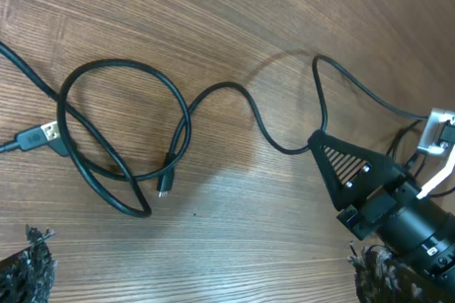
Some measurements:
Input: Is the separation between the small plug at pixel (166, 179) and the tool tip below 50 centimeters?
Output: yes
